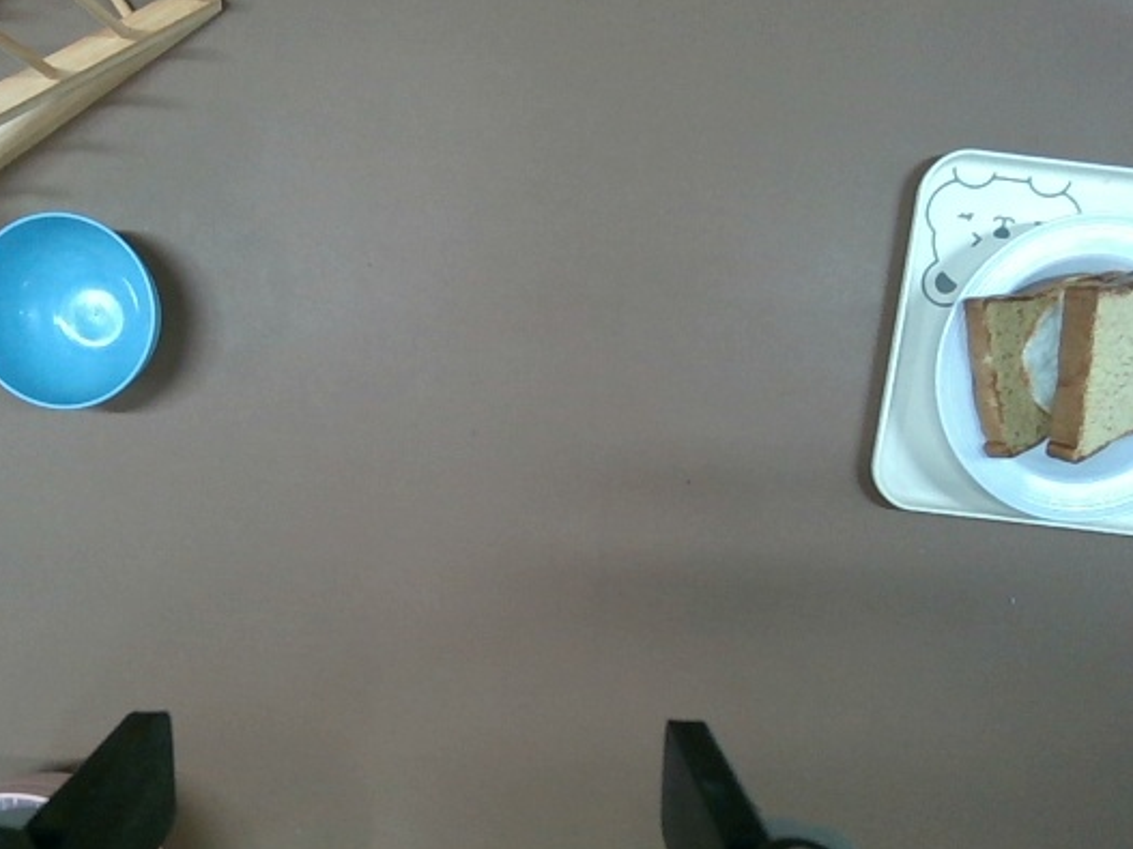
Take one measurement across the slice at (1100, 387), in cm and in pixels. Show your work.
Real size ≈ 11.1 cm
Endpoints: (1100, 280), (1100, 450)
Apparent size = 450 − 280 = 170 px
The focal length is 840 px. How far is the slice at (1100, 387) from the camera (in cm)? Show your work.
Depth = focal length × real size / apparent size = 840 × 11.1 / 170 = 54.8 cm
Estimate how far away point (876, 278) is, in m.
0.62
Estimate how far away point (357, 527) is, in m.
0.64
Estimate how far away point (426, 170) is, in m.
0.61
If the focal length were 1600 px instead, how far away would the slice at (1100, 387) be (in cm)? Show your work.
Depth = focal length × real size / apparent size = 1600 × 11.1 / 170 = 104.5 cm
